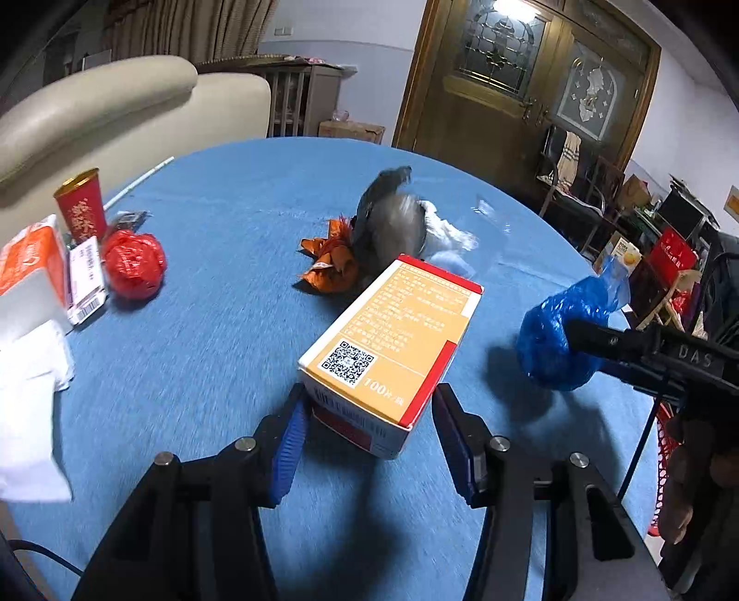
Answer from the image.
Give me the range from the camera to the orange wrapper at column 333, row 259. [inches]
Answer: Roughly 8.0 in.
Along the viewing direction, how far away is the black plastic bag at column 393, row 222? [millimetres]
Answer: Approximately 156 mm.
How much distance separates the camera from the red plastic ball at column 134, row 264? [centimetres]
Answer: Estimated at 15.1 cm.
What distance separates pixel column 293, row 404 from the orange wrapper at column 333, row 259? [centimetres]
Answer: I'd say 12.8 cm.
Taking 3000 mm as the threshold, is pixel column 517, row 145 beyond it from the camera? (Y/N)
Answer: N
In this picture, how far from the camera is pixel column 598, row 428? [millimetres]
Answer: Somewhere near 173 mm.
